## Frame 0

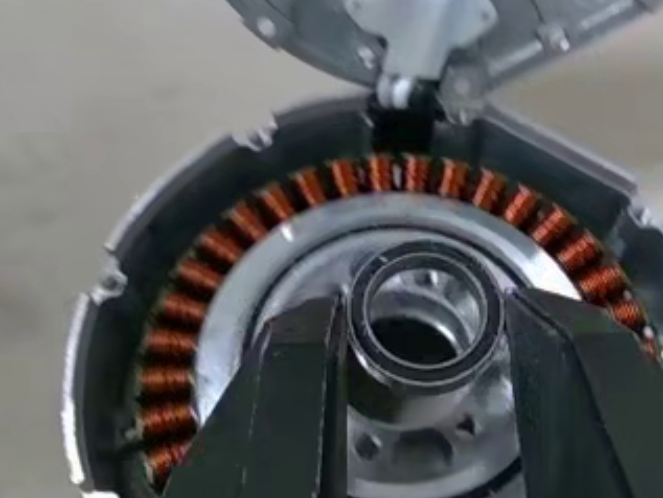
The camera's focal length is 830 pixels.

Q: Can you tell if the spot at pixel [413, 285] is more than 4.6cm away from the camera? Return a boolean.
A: True
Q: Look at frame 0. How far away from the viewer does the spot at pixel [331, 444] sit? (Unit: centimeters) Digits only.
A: 7.1
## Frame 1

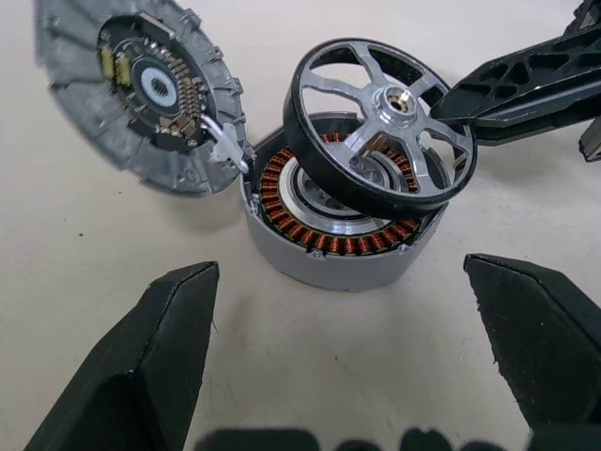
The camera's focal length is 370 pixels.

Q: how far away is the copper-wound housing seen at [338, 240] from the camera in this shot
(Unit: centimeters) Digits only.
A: 14.4
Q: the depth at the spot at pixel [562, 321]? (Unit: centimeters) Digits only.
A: 6.7
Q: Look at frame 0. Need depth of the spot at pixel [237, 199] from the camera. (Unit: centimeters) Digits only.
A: 12.9
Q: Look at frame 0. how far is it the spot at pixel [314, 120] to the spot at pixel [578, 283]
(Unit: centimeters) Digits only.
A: 4.8
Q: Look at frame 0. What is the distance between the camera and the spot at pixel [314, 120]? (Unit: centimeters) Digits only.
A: 13.2
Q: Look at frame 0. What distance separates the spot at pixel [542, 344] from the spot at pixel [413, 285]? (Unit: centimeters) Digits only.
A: 2.8
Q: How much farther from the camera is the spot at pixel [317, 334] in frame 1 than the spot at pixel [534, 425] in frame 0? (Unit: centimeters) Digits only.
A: 5.3
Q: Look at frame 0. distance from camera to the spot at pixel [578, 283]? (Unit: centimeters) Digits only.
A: 12.1
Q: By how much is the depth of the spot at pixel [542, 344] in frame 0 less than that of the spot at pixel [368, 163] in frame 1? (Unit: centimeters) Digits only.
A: 5.6
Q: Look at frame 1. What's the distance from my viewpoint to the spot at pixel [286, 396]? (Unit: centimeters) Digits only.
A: 12.5
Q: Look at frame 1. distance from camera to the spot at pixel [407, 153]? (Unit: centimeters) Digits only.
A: 13.6
